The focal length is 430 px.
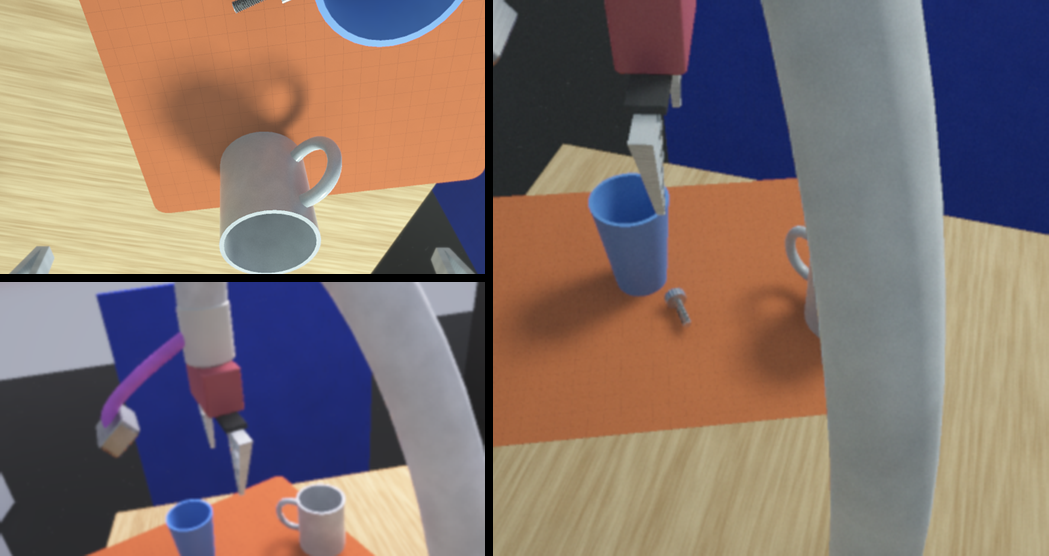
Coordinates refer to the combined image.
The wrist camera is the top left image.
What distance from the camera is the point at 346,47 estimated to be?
296 mm

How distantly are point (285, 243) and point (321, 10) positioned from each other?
202 mm

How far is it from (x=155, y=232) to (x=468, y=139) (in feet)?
0.947

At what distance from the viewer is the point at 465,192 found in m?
0.781

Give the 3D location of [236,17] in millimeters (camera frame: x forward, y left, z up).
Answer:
(280, 4, 78)

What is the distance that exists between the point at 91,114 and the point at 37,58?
0.054 metres

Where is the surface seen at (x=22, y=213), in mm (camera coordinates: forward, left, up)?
(385, 198, -69)

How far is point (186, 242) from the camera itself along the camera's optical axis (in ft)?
1.365

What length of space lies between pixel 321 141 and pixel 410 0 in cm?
12.6

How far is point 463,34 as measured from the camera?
29.3 cm

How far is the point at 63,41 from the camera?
28.7cm

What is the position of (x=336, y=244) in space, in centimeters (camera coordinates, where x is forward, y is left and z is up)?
(42.6, -9.5, -10.8)

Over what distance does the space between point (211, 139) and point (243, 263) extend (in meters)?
0.099

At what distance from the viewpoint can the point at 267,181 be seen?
0.292 m

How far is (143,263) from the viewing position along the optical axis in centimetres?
43.4

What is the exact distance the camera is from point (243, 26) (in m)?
0.284

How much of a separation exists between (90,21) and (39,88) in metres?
0.068

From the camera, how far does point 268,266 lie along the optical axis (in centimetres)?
31.5
